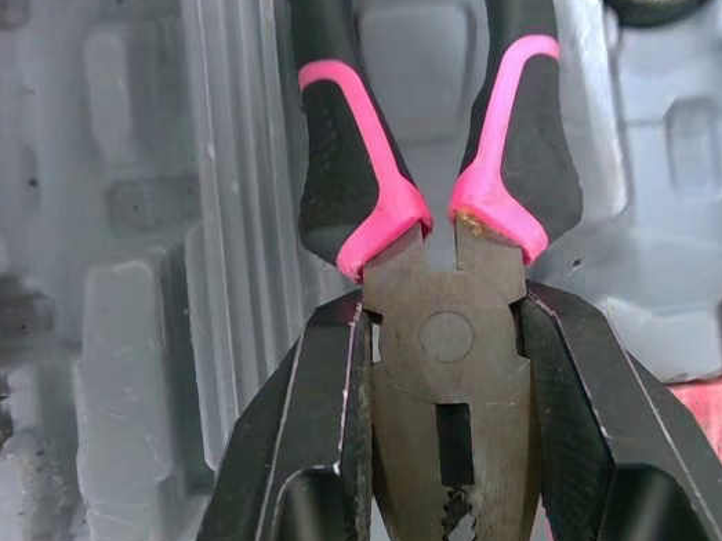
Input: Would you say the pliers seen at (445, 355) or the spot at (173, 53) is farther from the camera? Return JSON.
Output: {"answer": "spot at (173, 53)"}
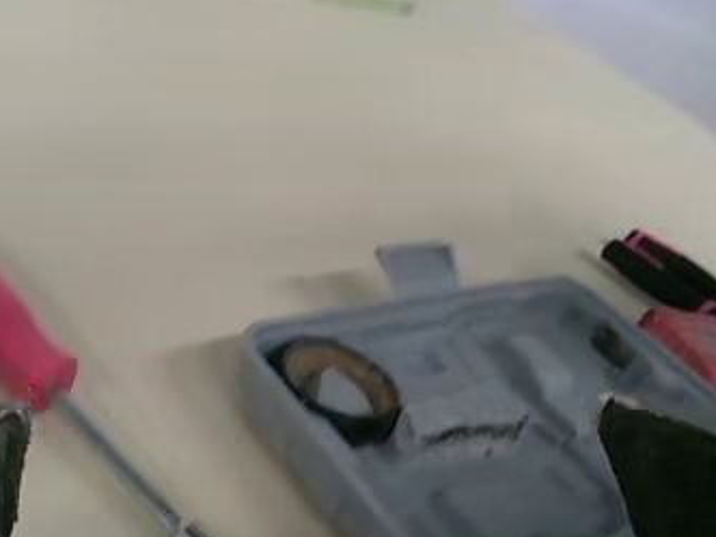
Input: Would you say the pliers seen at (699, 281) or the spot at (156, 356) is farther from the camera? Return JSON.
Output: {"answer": "pliers seen at (699, 281)"}
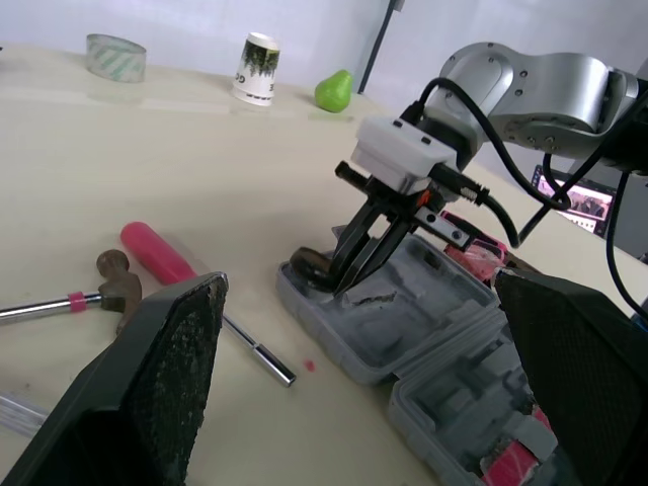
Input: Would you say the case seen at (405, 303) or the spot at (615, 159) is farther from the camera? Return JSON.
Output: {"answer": "case seen at (405, 303)"}
